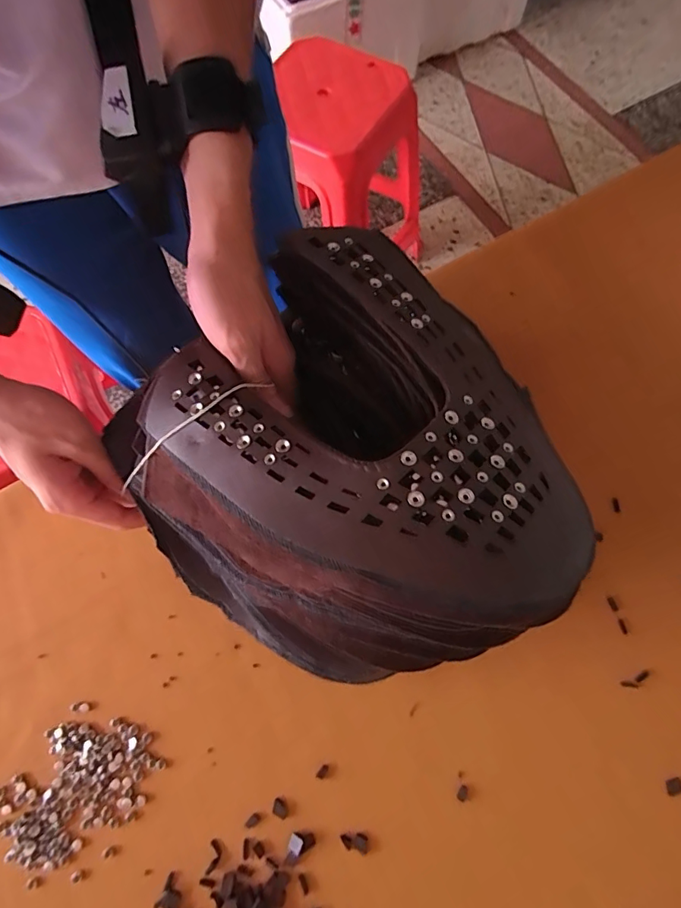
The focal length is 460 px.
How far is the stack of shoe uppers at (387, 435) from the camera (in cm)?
27.5
